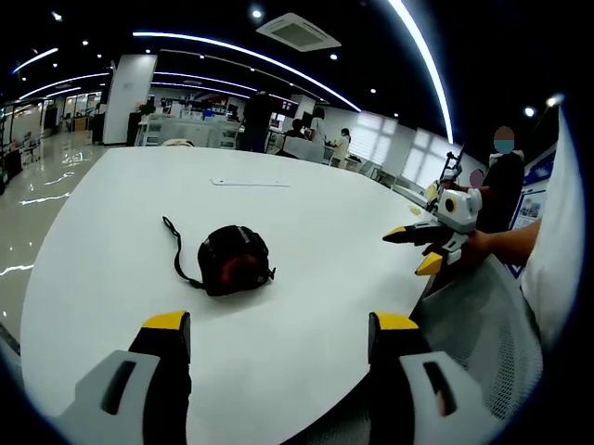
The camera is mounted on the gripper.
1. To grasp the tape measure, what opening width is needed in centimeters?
8.6 cm
